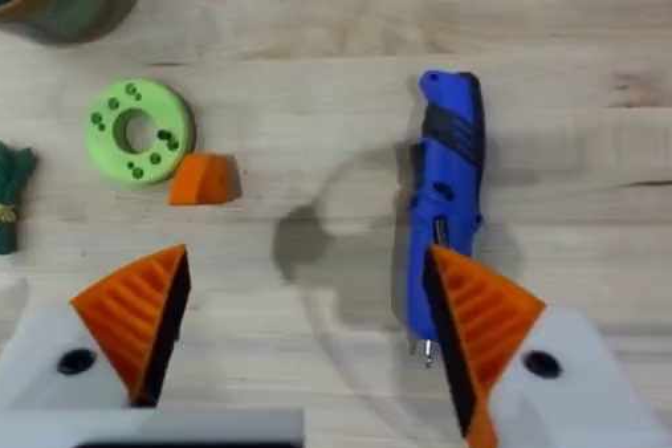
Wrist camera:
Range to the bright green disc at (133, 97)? It's roughly 39.7 cm from the lens.
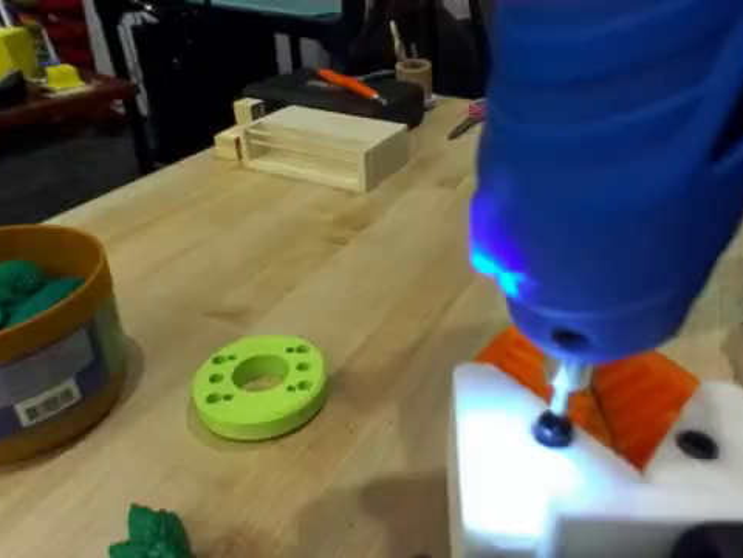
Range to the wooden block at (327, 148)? It's roughly 69.1 cm from the lens.
